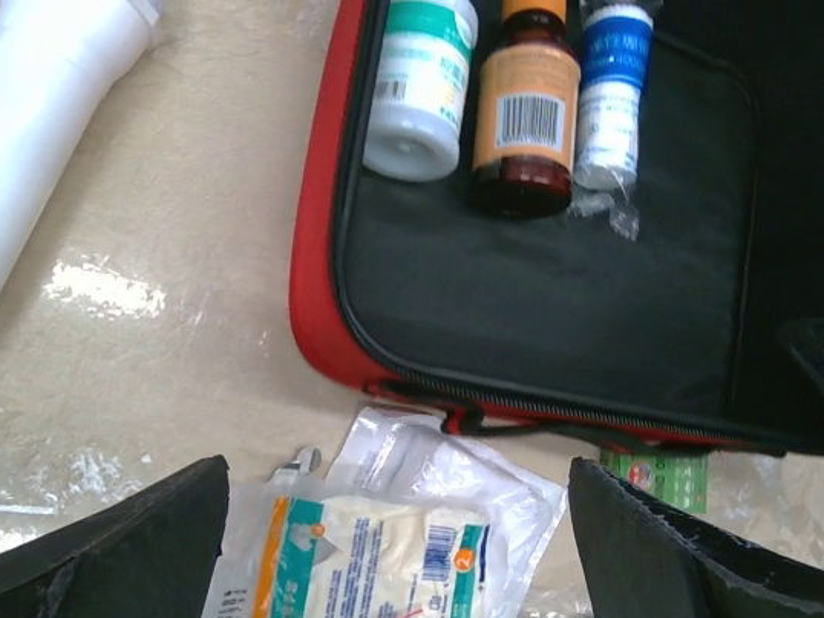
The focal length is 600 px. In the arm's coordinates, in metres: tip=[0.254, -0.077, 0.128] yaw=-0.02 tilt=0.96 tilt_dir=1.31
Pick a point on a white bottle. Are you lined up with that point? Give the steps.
White bottle: at (431, 34)
Going straight down, the gripper lands at: (319, 448)
Gap right in the image ~ 0.031 m
Gap up in the image ~ 0.161 m
Image right, in the arm's axes = (cos(yaw), sin(yaw)) = (cos(-0.02), sin(-0.02)) = (1.000, -0.020)
Image up, in the arm's axes = (-sin(yaw), cos(yaw)) = (0.020, 1.000)
Move = gap right * image right + gap up * image up = 0.031 * (1.000, -0.020) + 0.161 * (0.020, 1.000) = (0.034, 0.160) m
Goal = tip + move = (0.254, -0.077) + (0.034, 0.160) = (0.288, 0.083) m
Distance to move = sqrt(0.034**2 + 0.160**2) = 0.164 m
Lined up (within 0.02 m)? 0.164 >= 0.02, so no
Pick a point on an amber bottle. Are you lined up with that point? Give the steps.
Amber bottle: at (530, 77)
Going straight down, the gripper lands at: (319, 448)
Gap right in the image ~ 0.075 m
Gap up in the image ~ 0.154 m
Image right, in the arm's axes = (cos(yaw), sin(yaw)) = (cos(-0.02), sin(-0.02)) = (1.000, -0.020)
Image up, in the arm's axes = (-sin(yaw), cos(yaw)) = (0.020, 1.000)
Move = gap right * image right + gap up * image up = 0.075 * (1.000, -0.020) + 0.154 * (0.020, 1.000) = (0.078, 0.152) m
Goal = tip + move = (0.254, -0.077) + (0.078, 0.152) = (0.332, 0.075) m
Distance to move = sqrt(0.078**2 + 0.152**2) = 0.171 m
Lined up (within 0.02 m)? 0.171 >= 0.02, so no
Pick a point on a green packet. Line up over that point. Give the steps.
Green packet: at (676, 481)
Going straight down, the gripper lands at: (319, 448)
Gap right in the image ~ 0.184 m
Gap up in the image ~ -0.019 m
Image right, in the arm's axes = (cos(yaw), sin(yaw)) = (cos(-0.02), sin(-0.02)) = (1.000, -0.020)
Image up, in the arm's axes = (-sin(yaw), cos(yaw)) = (0.020, 1.000)
Move = gap right * image right + gap up * image up = 0.184 * (1.000, -0.020) + (-0.019) * (0.020, 1.000) = (0.184, -0.023) m
Goal = tip + move = (0.254, -0.077) + (0.184, -0.023) = (0.438, -0.100) m
Distance to move = sqrt(0.184**2 + (-0.023)**2) = 0.185 m
Lined up to begin with (within 0.02 m)? 0.185 >= 0.02, so no
